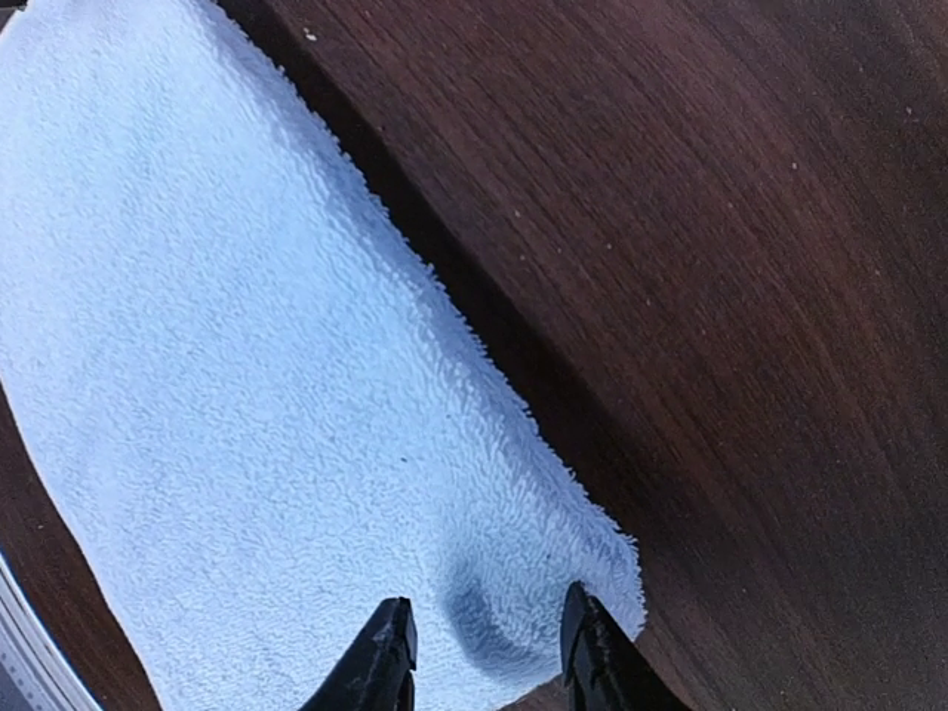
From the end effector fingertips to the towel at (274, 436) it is 7.7 cm.
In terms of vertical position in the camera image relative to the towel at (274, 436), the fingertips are further down.
